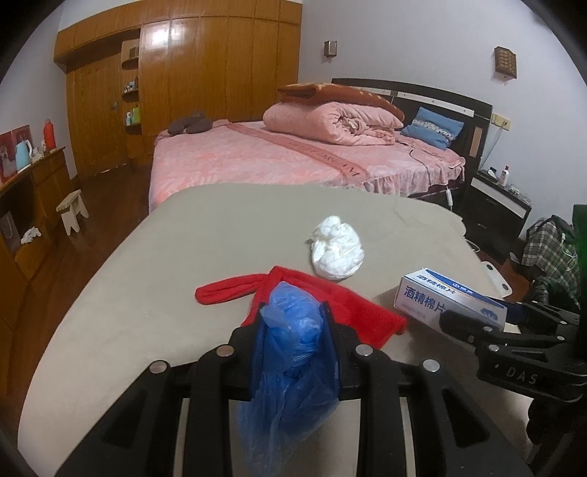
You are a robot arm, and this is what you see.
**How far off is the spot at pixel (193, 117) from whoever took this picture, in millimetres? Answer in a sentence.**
Along the camera's viewing axis, the spot at pixel (193, 117) is 1429 mm out.

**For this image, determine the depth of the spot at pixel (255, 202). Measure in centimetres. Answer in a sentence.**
In camera coordinates, the spot at pixel (255, 202) has a depth of 35.2 cm.

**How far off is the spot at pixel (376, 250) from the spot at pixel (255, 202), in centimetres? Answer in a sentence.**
The vector from the spot at pixel (255, 202) to the spot at pixel (376, 250) has a length of 19.9 cm.

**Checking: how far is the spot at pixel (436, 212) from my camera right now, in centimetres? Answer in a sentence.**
The camera is separated from the spot at pixel (436, 212) by 38.1 cm.

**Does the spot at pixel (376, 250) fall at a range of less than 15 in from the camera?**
Yes

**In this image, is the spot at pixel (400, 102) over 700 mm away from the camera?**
Yes

